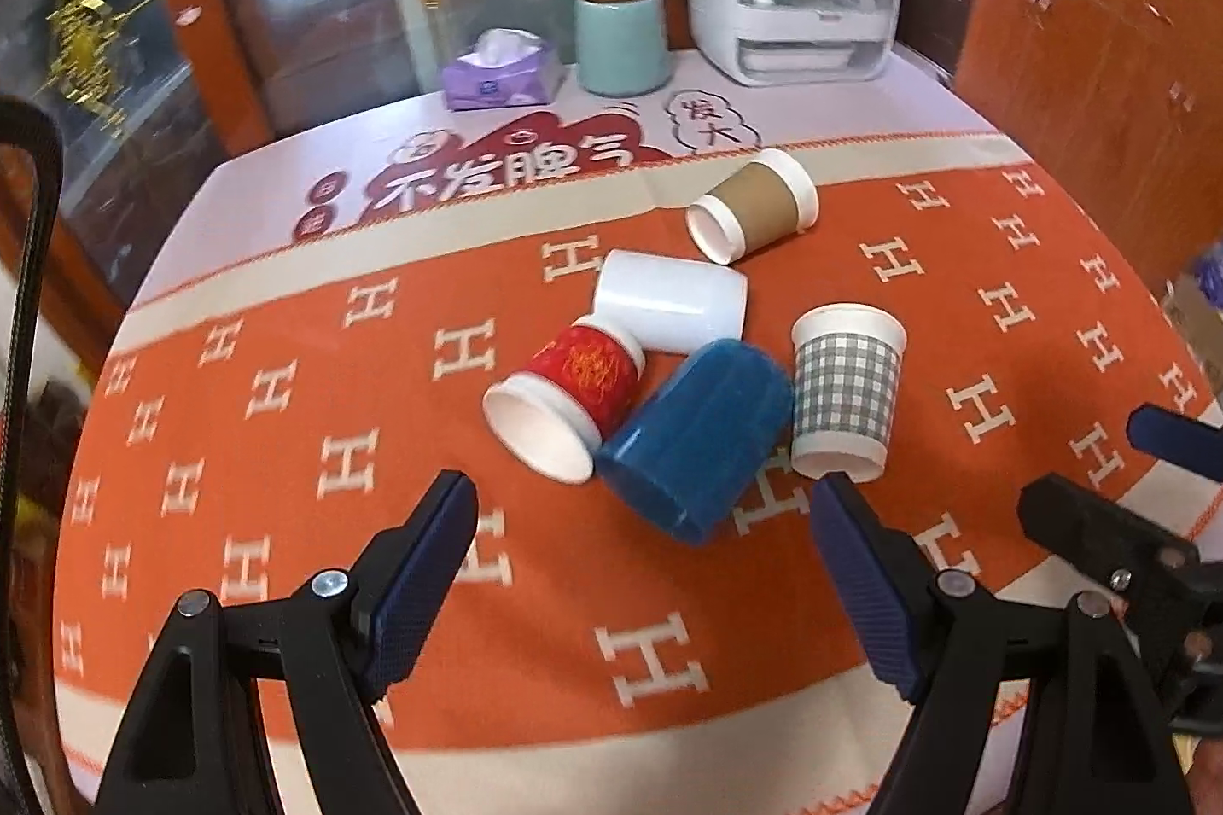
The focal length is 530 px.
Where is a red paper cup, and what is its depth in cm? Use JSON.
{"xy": [553, 412], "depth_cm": 26.1}
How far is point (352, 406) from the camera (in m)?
0.341
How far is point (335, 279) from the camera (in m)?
0.427
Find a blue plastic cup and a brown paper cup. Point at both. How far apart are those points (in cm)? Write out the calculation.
Blue plastic cup: at (681, 462), depth ≈ 25.3 cm
Brown paper cup: at (761, 204), depth ≈ 38.5 cm
Gap across the image ≈ 17.6 cm
Depth gap = 38.5 − 25.3 = 13.2 cm
Straight-line distance = √(gap across the image² + depth gap²) = √(17.6² + 13.2²) = 22.0 cm
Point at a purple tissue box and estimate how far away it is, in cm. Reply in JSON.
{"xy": [529, 81], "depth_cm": 58.8}
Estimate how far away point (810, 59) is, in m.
0.608
